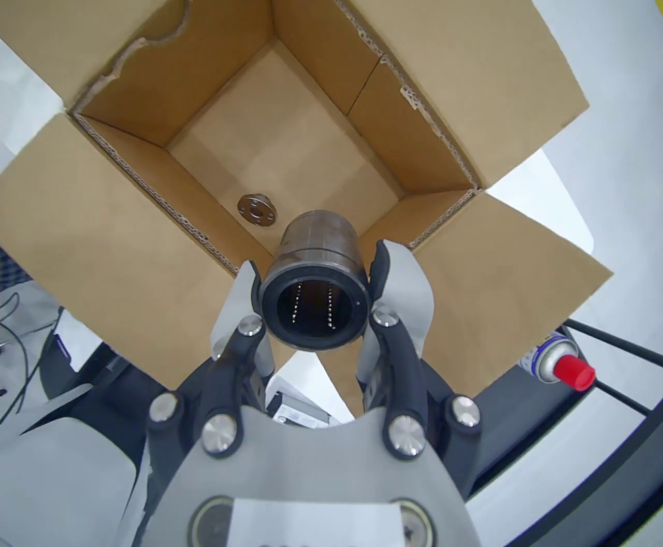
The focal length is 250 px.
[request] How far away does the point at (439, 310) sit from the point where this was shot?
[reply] approximately 21.3 cm
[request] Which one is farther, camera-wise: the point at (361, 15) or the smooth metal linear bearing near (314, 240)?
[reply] the point at (361, 15)
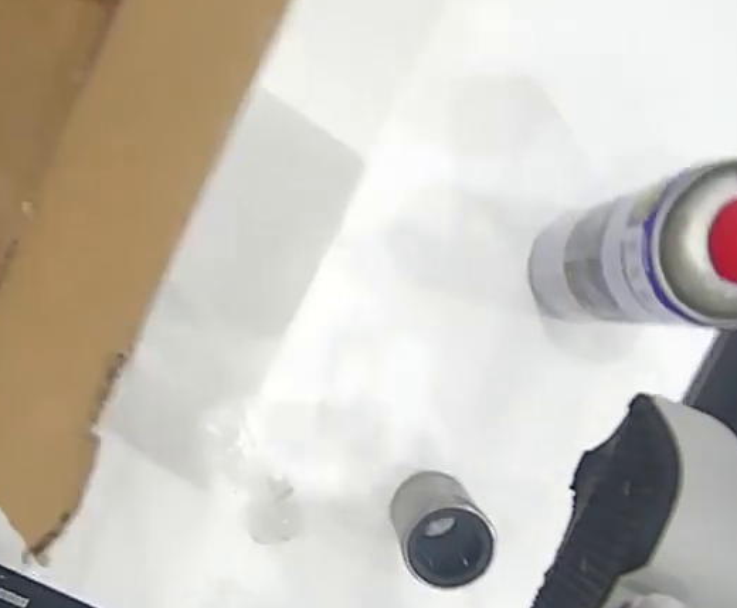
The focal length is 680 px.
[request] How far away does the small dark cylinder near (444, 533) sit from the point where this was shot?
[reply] approximately 36.5 cm
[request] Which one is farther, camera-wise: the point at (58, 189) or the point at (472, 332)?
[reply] the point at (472, 332)
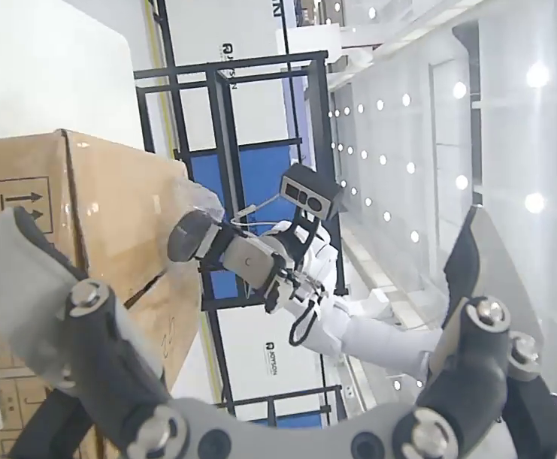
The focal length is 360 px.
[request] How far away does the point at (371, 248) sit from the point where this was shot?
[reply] approximately 679.3 cm
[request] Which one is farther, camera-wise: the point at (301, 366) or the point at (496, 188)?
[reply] the point at (496, 188)
